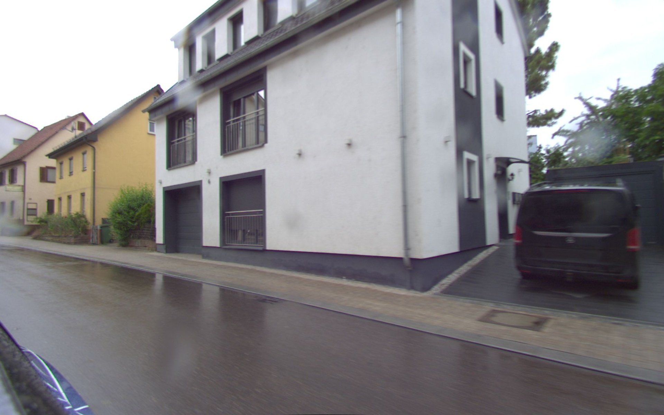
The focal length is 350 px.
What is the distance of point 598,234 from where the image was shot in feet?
18.5

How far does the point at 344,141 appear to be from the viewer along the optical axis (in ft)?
25.5

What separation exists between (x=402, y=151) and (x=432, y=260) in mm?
2181

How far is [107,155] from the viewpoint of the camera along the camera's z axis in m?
20.5

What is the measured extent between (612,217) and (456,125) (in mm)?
3628

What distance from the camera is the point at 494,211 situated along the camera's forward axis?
10052 mm

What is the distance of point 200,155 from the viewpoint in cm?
1195

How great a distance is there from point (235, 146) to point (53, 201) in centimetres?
2657

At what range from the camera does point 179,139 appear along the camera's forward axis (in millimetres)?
13964

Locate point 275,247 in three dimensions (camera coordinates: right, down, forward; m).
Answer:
(-1.38, 1.07, 9.28)

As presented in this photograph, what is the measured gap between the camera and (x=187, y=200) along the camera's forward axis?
13.5 meters

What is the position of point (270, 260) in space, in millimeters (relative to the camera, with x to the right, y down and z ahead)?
(-1540, 1439, 9485)

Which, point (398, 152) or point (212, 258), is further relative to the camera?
point (212, 258)

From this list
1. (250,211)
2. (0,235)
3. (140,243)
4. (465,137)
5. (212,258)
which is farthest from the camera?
(0,235)

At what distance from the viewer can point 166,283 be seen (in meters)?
23.1

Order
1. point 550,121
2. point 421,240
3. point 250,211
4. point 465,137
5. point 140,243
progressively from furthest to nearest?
point 550,121, point 140,243, point 250,211, point 465,137, point 421,240

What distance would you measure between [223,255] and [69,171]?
18.3 meters

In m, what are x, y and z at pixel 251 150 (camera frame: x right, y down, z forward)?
(-2.20, -1.59, 10.08)

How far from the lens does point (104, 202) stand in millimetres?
20232

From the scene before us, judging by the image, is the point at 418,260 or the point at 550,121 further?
the point at 550,121

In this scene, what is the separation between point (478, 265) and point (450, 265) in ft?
3.59

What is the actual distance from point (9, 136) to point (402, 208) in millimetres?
51016

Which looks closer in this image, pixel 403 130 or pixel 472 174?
pixel 403 130
